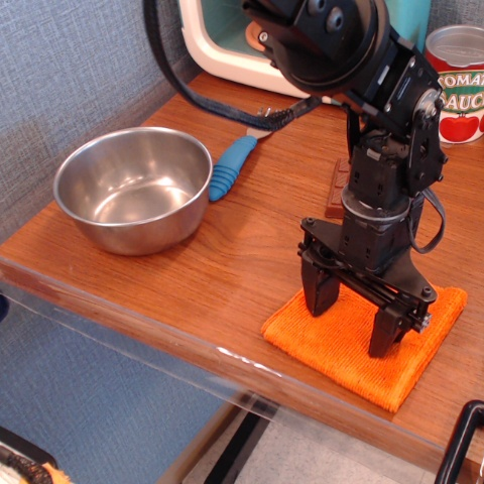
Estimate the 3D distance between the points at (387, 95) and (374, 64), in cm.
4.2
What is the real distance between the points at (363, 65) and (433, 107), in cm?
8.2
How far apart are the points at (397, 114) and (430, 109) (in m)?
0.025
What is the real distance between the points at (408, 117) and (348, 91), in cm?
6.0
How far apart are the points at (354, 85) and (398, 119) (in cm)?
5.3
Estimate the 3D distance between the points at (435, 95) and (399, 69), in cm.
3.5
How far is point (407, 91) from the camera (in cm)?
28.0
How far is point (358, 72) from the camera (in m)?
0.234
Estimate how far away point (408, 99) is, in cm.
28.4
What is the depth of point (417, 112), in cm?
29.6
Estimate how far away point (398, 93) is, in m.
0.276
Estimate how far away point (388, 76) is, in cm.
27.7
